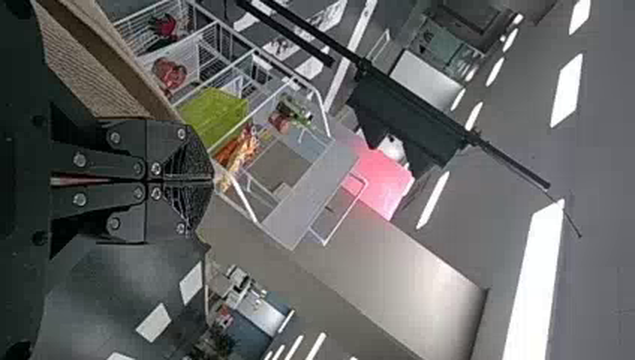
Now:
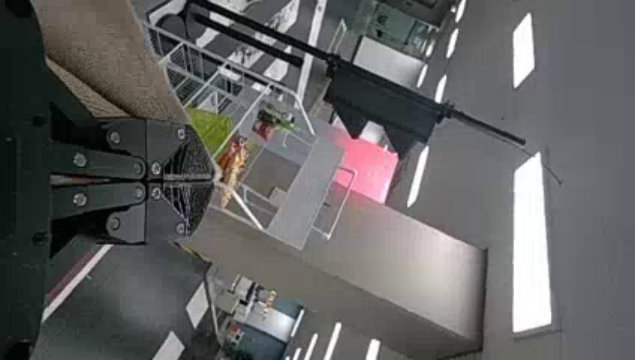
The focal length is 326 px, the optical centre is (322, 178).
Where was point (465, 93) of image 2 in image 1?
[497, 125]
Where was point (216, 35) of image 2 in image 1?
[255, 22]
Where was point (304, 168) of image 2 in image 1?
[313, 168]
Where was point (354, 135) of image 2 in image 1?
[372, 145]
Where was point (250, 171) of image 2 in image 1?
[257, 161]
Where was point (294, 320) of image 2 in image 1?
[284, 316]
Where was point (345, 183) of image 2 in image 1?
[353, 192]
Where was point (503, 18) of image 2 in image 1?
[554, 54]
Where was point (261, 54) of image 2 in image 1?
[297, 49]
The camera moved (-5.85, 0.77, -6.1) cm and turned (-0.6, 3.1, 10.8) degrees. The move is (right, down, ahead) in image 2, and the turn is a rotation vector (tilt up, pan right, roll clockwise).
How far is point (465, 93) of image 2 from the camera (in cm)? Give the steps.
Match in image 1: (497, 125)
Lens distortion: small
Without the rotation = (497, 125) rotated by (0.6, -3.1, -10.8) degrees = (462, 93)
Shift in x = 462 - 465 = -3 px, too small to triangulate
Depth by eye: about 501.6 cm
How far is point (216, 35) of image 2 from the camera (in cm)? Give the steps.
Match in image 1: (255, 22)
Lens distortion: small
Without the rotation = (255, 22) rotated by (0.6, -3.1, -10.8) degrees = (207, 33)
Shift in x = 207 - 216 = -9 px, too small to triangulate
Depth by eye: about 277.7 cm
